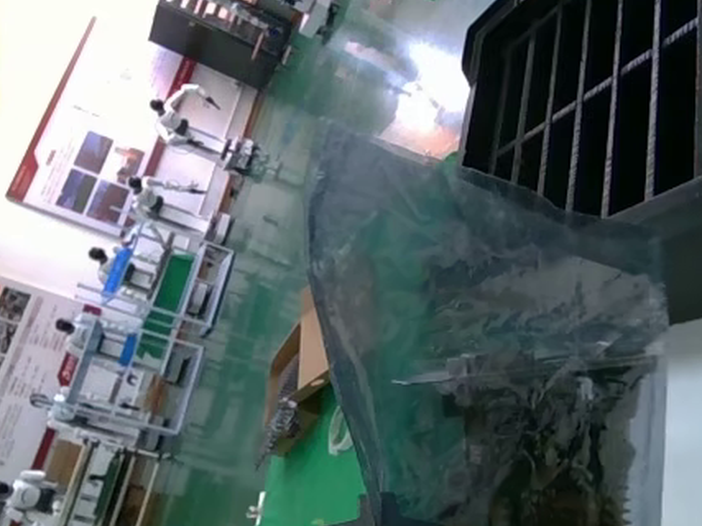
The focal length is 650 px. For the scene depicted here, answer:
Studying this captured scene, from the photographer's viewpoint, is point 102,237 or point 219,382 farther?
point 102,237

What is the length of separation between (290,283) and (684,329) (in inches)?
172.13

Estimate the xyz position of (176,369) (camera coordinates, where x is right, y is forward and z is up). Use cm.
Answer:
(-181.2, 669.2, -110.5)

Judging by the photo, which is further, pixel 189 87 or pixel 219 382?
pixel 189 87

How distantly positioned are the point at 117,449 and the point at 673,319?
6410 mm

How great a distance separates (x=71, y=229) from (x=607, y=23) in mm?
7746

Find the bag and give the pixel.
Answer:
[487,362]

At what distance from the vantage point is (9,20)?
7.590 metres

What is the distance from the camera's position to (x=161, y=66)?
8.256 m

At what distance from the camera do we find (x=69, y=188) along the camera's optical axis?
24.902ft

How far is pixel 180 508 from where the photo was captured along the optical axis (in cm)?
550.3

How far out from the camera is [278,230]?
5.712 m

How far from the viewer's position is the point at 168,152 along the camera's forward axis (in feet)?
26.454

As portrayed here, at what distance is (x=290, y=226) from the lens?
5.407 meters

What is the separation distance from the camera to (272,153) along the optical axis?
7.114m

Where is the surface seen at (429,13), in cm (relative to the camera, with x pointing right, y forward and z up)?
(47.3, 388.9, 149.1)

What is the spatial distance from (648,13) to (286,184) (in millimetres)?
5588

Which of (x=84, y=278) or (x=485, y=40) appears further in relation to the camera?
(x=84, y=278)
